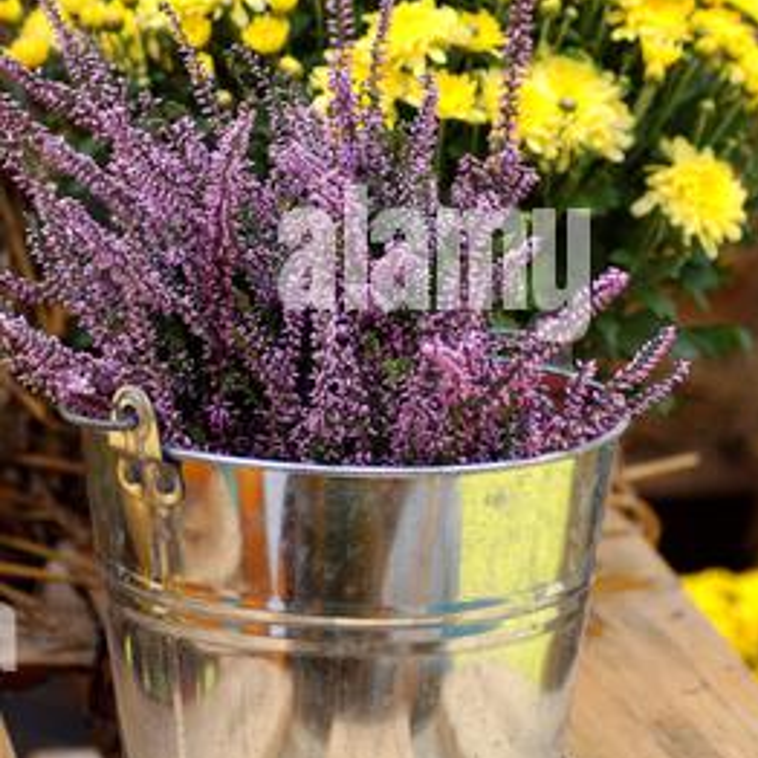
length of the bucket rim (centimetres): 22
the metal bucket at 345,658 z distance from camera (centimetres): 144
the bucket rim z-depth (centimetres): 142
